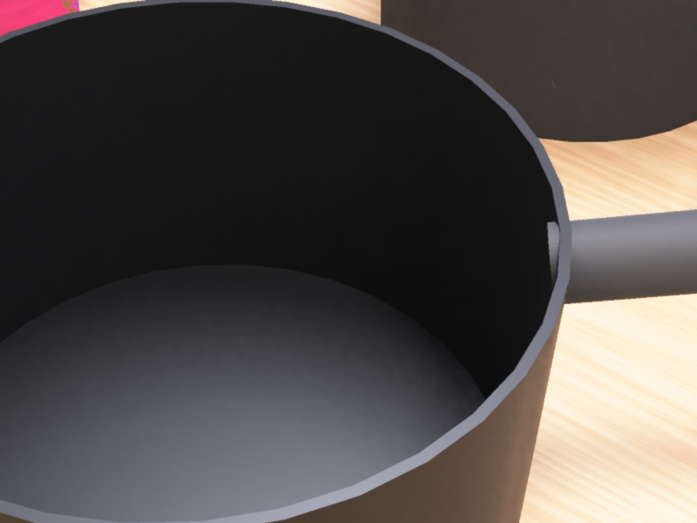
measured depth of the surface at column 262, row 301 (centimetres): 49.9
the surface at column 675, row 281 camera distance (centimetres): 35.9
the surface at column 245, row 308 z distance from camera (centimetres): 49.7
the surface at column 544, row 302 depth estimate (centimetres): 38.6
